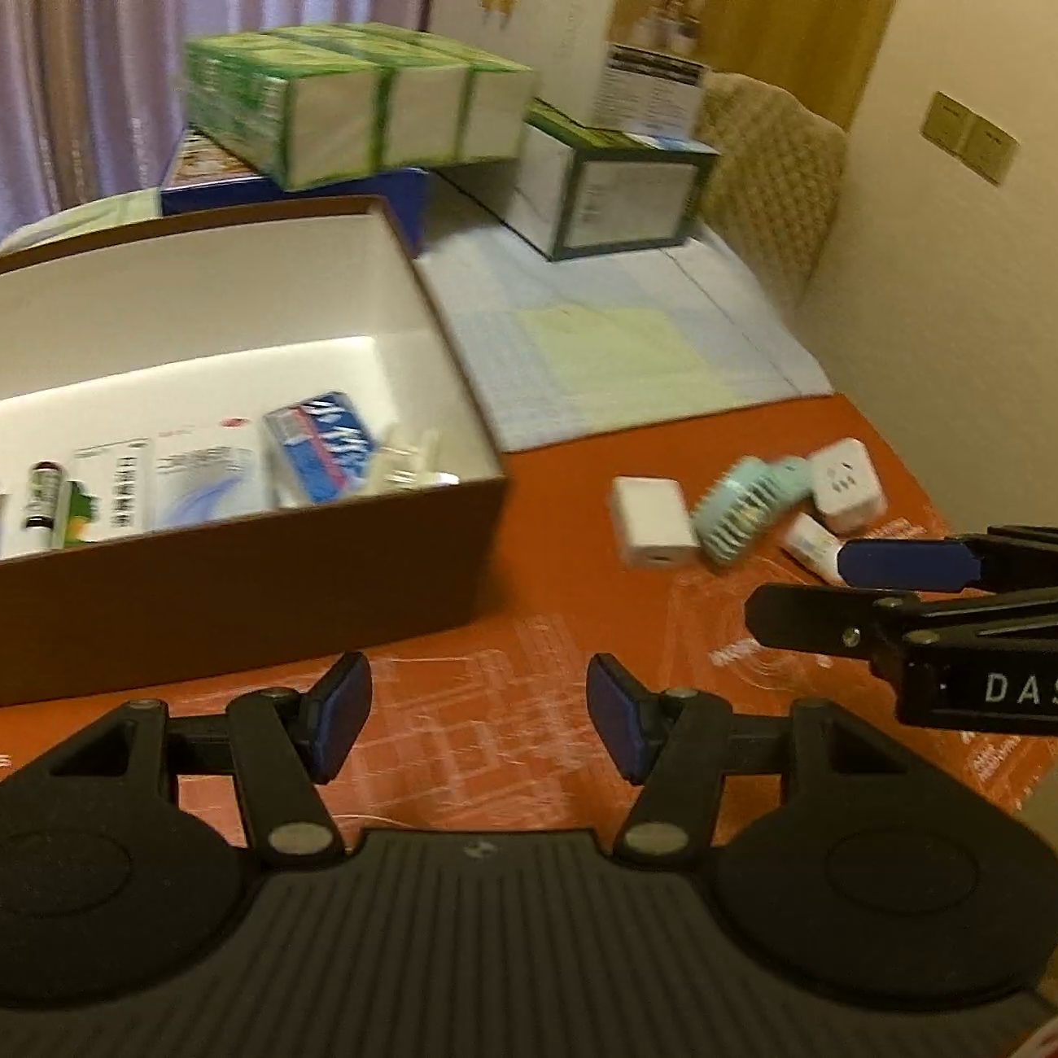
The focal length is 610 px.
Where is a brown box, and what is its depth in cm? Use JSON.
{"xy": [284, 585], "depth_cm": 21.3}
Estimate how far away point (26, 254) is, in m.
0.259
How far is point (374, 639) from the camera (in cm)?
27.5
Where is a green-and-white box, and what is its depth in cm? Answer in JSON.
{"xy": [293, 108], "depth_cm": 31.9}
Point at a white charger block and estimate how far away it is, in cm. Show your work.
Pixel: (650, 519)
Edges: (643, 478), (663, 566)
Apparent span = sqrt((663 - 643)^2 + (566 - 478)^2) = 90 px
True span ≈ 5.2 cm
Depth = focal length * true span / apparent span = 610 * 5.2 / 90 = 35.2 cm
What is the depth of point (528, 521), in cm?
34.3
